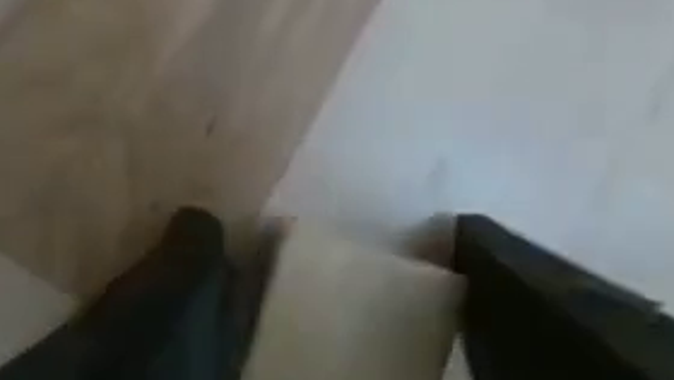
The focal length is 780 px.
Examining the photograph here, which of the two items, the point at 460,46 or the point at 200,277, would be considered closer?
the point at 200,277

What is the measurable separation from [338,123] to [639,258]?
46 millimetres

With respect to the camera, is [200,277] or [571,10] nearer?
[200,277]

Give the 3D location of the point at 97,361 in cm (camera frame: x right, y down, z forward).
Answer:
(-2.0, 1.4, 6.6)

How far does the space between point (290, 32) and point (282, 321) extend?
3.8 cm

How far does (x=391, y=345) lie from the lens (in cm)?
9.6

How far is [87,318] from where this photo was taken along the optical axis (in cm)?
7.4

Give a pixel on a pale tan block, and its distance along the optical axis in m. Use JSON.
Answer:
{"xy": [330, 364], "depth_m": 0.095}

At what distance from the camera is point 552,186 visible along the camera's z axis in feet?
0.365

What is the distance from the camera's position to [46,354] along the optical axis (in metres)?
0.067

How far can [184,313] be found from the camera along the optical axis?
0.080m

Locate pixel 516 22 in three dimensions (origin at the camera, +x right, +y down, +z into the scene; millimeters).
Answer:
(25, -23, 110)

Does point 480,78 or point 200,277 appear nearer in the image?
point 200,277

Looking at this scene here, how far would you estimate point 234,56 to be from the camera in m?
0.103

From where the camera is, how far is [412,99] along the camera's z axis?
0.107m

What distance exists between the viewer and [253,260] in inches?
4.10

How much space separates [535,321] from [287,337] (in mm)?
29
